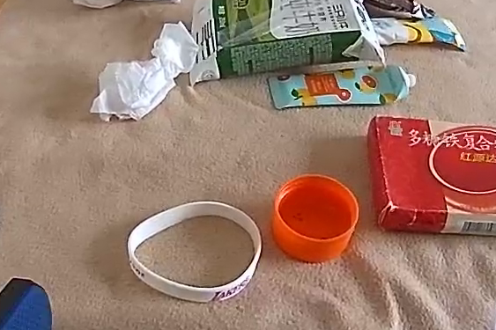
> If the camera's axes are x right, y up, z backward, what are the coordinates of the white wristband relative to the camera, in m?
(-0.041, -0.064, -0.290)
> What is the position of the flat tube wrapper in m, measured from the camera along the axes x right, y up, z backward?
(0.050, 0.033, -0.390)
